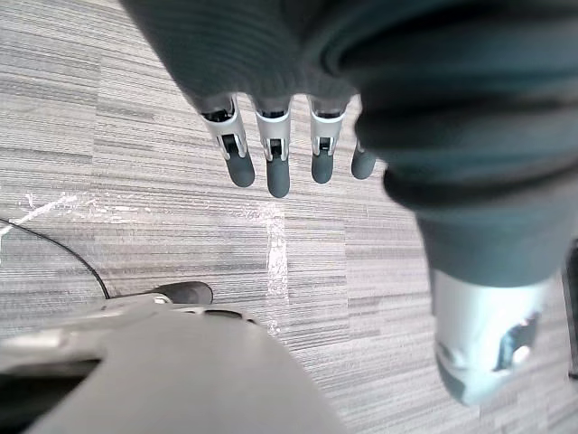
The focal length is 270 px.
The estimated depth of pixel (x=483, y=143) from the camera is 4.7 centimetres.
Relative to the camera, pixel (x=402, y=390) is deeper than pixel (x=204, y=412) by 62.2 centimetres.
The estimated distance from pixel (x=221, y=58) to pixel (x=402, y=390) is 85.9 centimetres.
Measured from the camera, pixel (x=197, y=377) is 11.2 centimetres away.
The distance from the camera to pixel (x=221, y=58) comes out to 6.9 centimetres.
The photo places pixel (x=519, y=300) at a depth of 6.1 centimetres.
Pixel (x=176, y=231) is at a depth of 51.2 centimetres.
